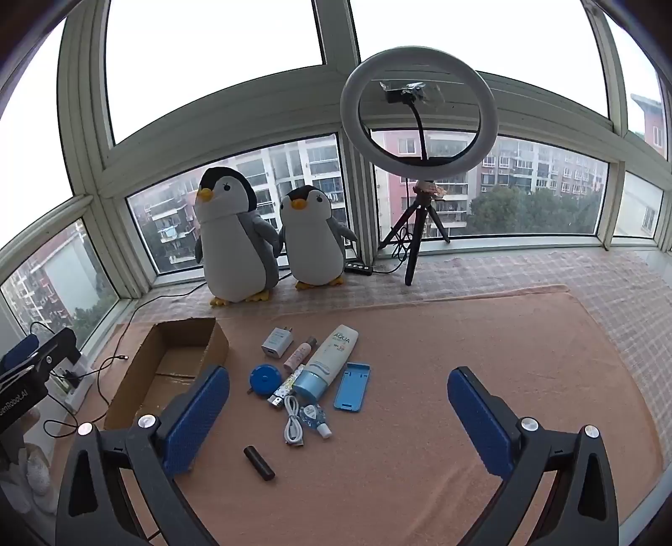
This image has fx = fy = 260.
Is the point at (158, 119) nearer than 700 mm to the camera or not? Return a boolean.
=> True
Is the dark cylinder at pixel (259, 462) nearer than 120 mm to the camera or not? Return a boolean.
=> False
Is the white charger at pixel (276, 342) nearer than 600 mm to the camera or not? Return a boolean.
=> True
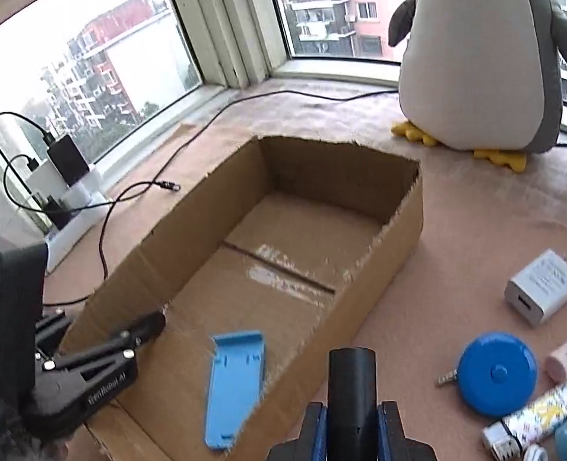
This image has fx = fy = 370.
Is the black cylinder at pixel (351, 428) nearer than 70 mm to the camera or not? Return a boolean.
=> False
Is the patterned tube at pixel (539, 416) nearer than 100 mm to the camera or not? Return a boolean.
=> False
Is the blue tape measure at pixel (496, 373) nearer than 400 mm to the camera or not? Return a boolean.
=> True
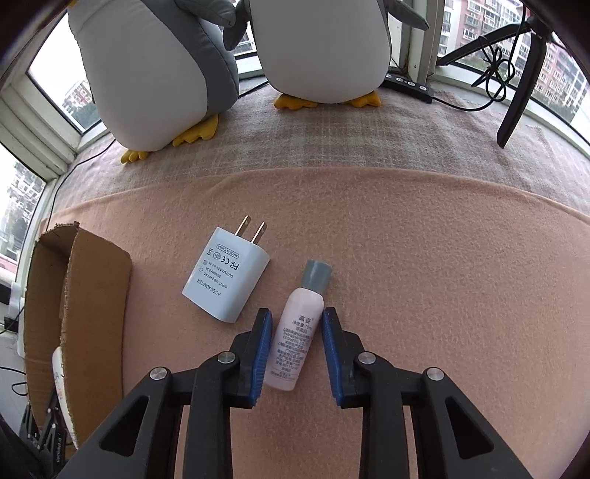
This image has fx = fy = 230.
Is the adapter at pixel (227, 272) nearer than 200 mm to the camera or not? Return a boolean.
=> True
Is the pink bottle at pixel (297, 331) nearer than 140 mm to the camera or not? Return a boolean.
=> True
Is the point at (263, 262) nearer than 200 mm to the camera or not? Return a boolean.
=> True
